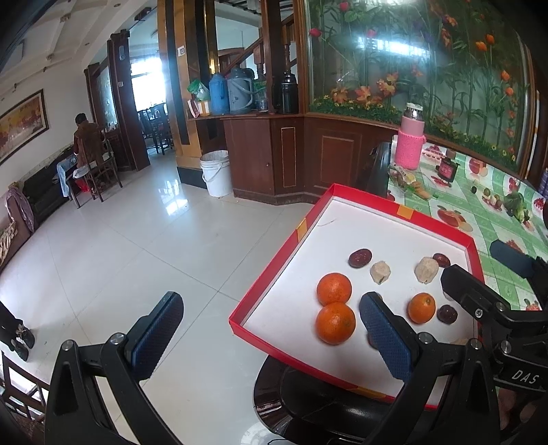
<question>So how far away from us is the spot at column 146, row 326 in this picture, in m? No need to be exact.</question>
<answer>approximately 0.07 m</answer>
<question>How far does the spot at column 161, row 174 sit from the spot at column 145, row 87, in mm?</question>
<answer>approximately 2439 mm</answer>
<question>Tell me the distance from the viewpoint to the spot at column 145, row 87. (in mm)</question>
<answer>approximately 2950 mm</answer>
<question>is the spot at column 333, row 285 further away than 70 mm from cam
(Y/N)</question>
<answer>Y</answer>
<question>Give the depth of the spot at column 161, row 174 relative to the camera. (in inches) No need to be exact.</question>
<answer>approximately 98 in</answer>
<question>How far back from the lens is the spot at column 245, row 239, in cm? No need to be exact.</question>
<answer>approximately 143 cm</answer>
